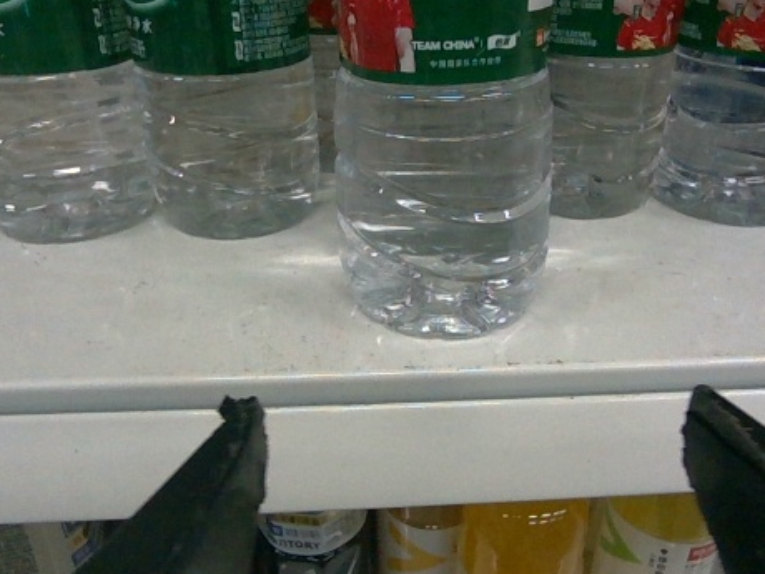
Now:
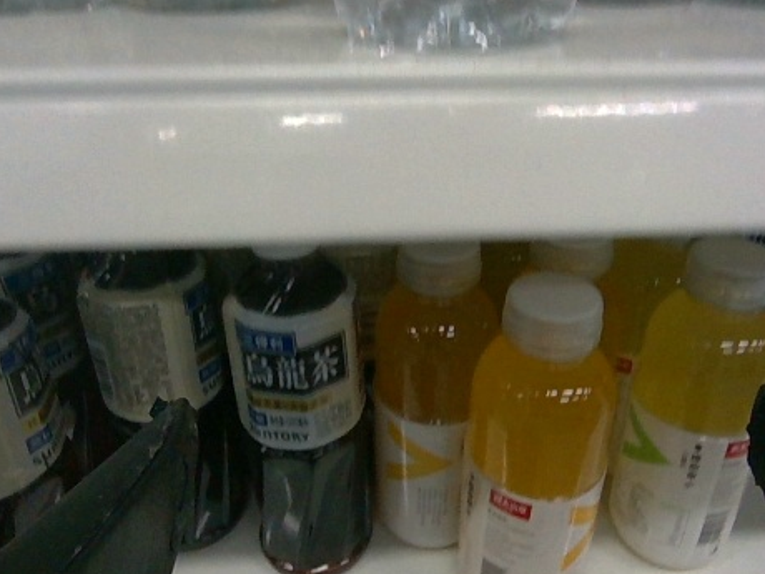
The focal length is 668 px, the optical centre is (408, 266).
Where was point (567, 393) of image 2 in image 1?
[546, 515]
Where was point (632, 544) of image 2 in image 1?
out of view
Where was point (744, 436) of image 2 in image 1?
[705, 542]
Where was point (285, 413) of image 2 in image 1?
[298, 526]
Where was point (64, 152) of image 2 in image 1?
[143, 450]
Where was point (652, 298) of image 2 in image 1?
hidden
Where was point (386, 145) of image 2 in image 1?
[390, 440]
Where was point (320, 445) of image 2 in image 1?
[329, 550]
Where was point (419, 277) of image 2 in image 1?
hidden
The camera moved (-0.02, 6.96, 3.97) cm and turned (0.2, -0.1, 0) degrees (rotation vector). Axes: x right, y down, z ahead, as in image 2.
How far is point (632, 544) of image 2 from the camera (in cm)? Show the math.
Match in image 1: out of view, so can't triangulate
Depth by eye ≈ 37.1 cm
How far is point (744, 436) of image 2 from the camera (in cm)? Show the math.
Match in image 1: (705, 542)
Lens distortion: small
Without the rotation = (705, 542) rotated by (-0.2, 0.1, 0) degrees = (707, 545)
Disparity in y = 545 − 436 = 109 px
Pixels from centre = 545 − 266 = 279 px
Depth = (focal length × move down − pixels from centre × move ahead) ÷ disparity = (668 × 6.96 − 279 × 3.97) ÷ 109 = (4649.28 − 1107.63) ÷ 109 = 3541.65 ÷ 109 = 32.5 cm
